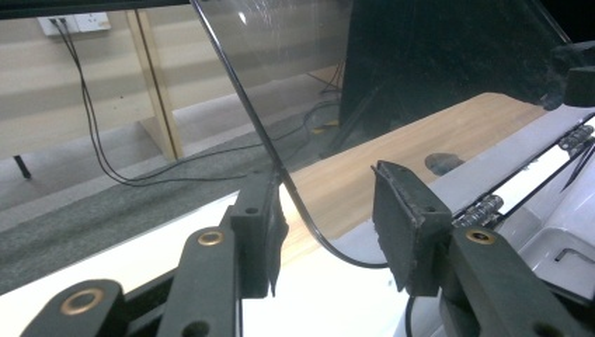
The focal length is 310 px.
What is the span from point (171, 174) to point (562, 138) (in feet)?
4.429

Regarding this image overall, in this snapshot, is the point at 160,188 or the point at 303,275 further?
the point at 160,188

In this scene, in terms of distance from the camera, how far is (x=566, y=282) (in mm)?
204

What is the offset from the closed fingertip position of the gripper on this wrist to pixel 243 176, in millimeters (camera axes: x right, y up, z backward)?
(-249, -24, -1224)

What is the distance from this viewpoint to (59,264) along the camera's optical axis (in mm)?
981

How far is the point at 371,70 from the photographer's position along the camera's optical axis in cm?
17.4

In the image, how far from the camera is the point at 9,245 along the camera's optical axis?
103.1 cm

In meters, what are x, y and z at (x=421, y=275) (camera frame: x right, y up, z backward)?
(0.031, -0.026, -0.075)

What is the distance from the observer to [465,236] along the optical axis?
68 millimetres

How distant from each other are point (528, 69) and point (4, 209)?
5.232ft

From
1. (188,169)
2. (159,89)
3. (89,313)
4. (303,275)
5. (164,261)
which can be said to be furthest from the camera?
(188,169)

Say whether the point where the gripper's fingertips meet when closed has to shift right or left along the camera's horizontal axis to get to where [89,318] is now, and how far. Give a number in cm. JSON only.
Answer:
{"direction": "left", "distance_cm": 4.4}

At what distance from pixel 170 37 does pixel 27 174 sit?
0.880 meters

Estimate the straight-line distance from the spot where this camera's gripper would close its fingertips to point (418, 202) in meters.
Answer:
0.043

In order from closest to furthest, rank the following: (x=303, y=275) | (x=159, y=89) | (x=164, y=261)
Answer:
(x=303, y=275)
(x=164, y=261)
(x=159, y=89)

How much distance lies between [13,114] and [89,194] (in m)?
0.400

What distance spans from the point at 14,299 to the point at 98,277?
2.01 inches

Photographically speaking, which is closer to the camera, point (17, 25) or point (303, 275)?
point (303, 275)

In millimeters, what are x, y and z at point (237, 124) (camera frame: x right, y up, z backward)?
(-329, 245, -1668)

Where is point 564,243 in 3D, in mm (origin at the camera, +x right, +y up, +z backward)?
(202, -57, -229)

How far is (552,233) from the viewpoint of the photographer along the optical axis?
236 millimetres

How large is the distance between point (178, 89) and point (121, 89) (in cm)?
21.4

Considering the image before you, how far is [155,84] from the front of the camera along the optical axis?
1.153 meters

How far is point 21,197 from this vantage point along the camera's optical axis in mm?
1200

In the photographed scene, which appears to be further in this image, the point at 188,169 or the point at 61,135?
the point at 188,169

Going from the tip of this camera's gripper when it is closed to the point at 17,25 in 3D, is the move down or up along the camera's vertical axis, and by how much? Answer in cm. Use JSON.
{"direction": "up", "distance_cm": 39.8}

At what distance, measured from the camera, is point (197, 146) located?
1.490 metres
